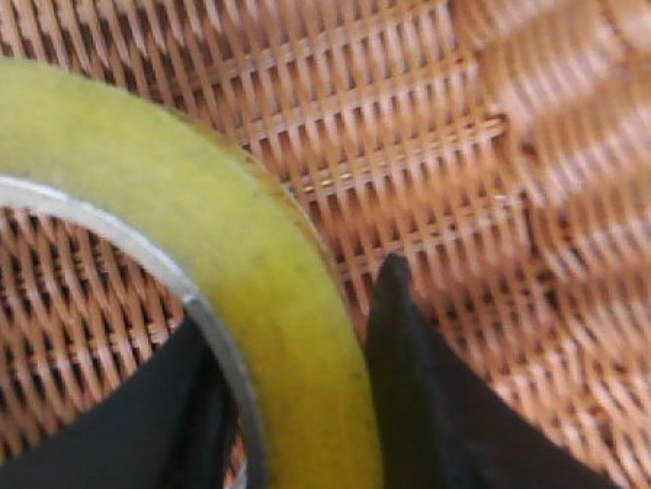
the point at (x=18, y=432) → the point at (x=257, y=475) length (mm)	112
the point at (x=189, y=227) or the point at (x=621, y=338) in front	point at (x=189, y=227)
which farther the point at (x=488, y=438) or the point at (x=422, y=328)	point at (x=422, y=328)
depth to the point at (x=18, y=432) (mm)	185
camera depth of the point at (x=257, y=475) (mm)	98
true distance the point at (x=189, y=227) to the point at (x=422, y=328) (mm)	37
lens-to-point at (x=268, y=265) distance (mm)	95
